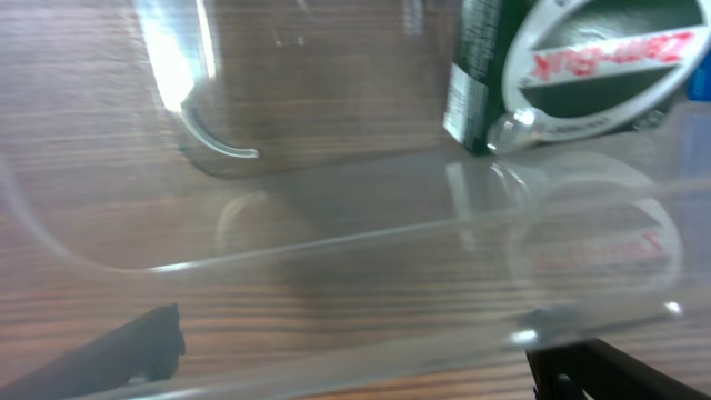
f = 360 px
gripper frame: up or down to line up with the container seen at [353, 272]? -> down
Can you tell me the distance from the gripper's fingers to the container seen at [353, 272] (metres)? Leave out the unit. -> 0.059
